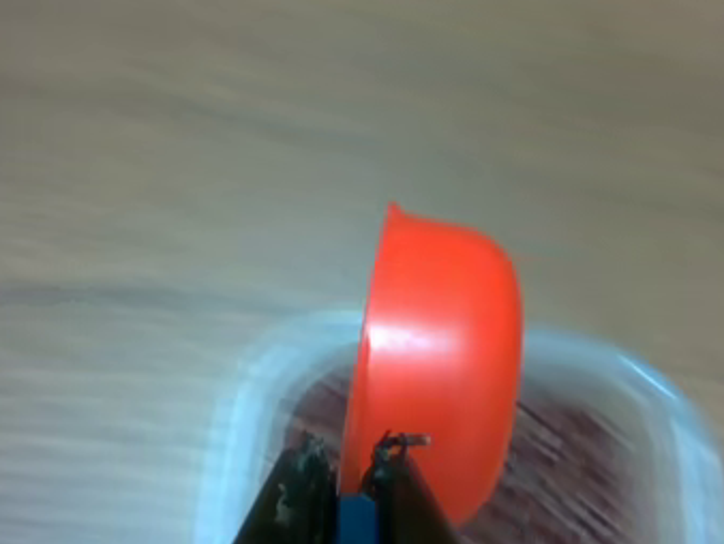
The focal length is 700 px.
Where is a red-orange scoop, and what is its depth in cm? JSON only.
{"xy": [440, 360], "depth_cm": 11.5}
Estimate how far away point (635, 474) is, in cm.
26.2
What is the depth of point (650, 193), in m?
0.348
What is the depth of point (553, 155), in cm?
35.2
